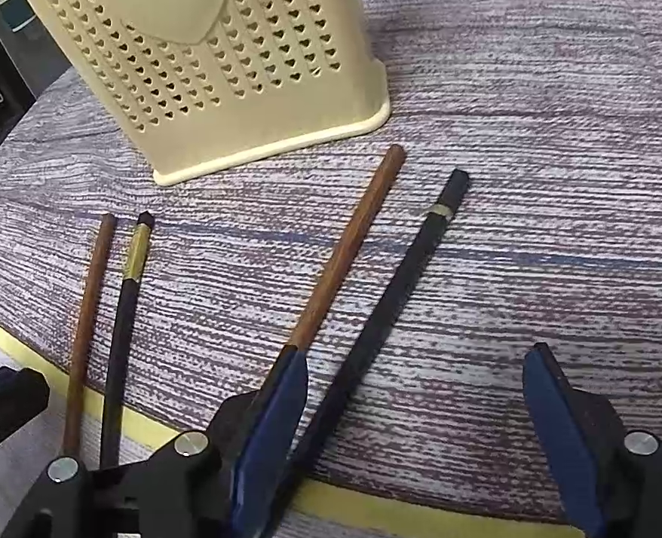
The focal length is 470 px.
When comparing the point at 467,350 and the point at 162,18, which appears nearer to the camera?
the point at 467,350

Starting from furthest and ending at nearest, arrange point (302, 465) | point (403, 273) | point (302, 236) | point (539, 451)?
point (302, 236)
point (403, 273)
point (302, 465)
point (539, 451)

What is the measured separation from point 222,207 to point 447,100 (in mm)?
117

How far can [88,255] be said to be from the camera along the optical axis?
228 millimetres

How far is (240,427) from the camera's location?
88 millimetres

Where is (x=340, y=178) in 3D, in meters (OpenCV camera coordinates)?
(0.004, -0.039, 0.196)

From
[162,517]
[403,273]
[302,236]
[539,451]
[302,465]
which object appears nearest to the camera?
[162,517]

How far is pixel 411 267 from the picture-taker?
0.156 metres

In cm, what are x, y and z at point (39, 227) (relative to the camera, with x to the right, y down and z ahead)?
(-19.8, -2.3, 26.7)

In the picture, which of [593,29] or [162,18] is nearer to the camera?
[162,18]

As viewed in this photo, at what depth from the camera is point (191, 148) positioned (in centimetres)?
22.2

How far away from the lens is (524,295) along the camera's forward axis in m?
0.140

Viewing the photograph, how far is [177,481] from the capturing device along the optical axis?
0.238ft

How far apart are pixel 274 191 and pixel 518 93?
12.1 centimetres

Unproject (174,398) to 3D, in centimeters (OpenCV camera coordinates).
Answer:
(-6.0, 4.8, 16.3)

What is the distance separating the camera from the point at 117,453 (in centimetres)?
15.8

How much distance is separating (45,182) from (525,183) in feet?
1.072

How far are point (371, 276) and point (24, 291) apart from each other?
0.709ft

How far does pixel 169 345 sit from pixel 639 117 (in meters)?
0.220

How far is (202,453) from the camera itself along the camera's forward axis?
8.0 centimetres

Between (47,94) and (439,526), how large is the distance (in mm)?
547

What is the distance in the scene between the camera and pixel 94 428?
168 mm

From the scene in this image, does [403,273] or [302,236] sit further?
[302,236]
